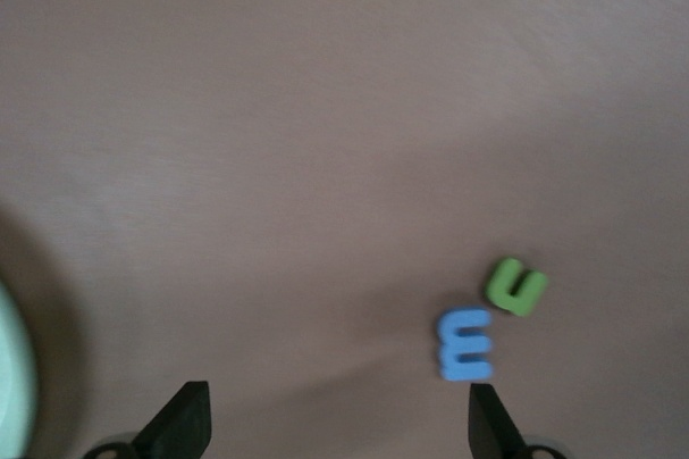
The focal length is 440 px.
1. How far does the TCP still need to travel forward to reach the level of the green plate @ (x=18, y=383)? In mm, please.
36 mm
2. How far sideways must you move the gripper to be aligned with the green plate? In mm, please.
left: 150 mm
